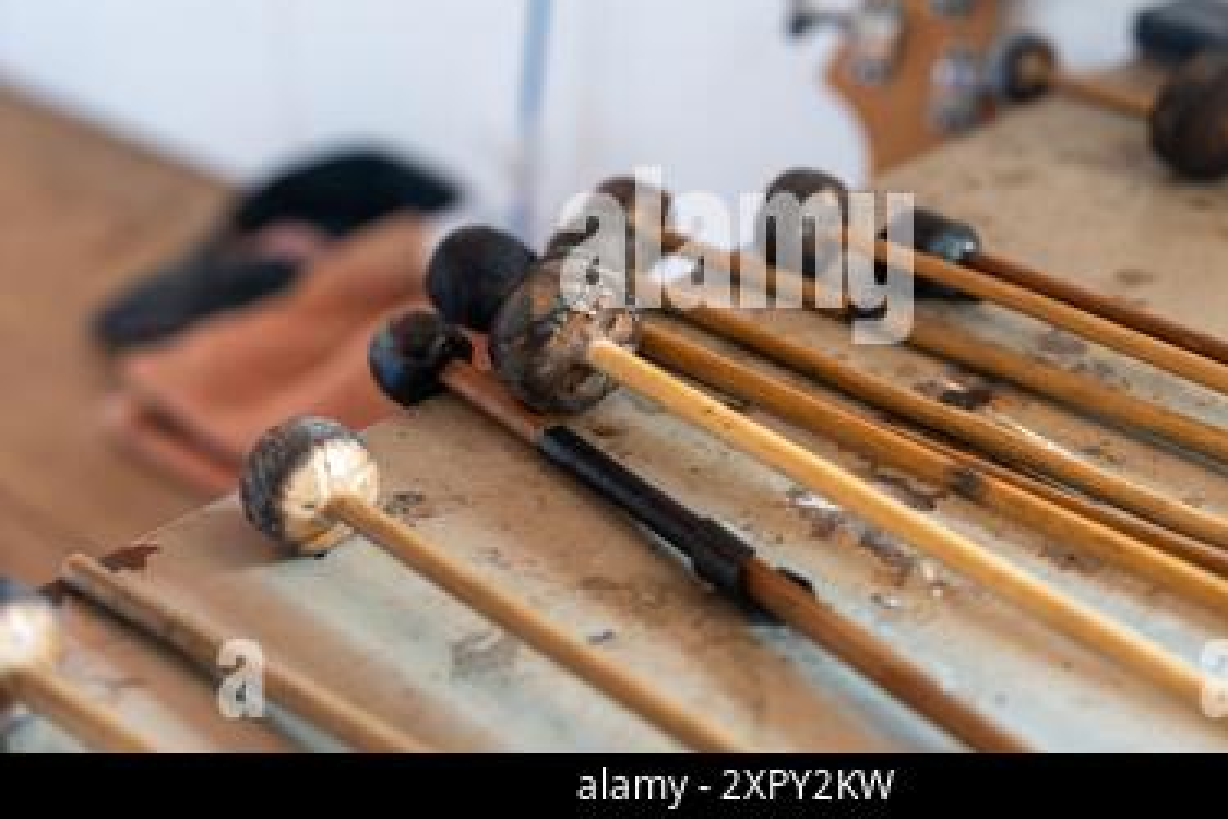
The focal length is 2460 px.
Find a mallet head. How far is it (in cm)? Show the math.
Location: (558, 335)
Edges: (528, 404), (587, 266)
Size in pixels = √((587 − 528)² + (404 − 266)²) = 150 px
Physical size ≈ 4.5 cm
Distance = focal length × physical size / size in pixels = 2460 × 4.5 / 150 = 73.8 cm
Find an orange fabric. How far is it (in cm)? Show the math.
Location: (270, 358)
Edges: (132, 450), (420, 260)
Size in pixels = √((420 − 132)² + (450 − 260)²) = 345 px
Physical size ≈ 17.3 cm
Distance = focal length × physical size / size in pixels = 2460 × 17.3 / 345 = 123.4 cm
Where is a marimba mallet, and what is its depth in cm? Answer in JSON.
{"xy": [600, 358], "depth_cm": 74.8}
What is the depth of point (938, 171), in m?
0.90
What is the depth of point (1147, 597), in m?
0.71
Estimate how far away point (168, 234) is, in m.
1.42
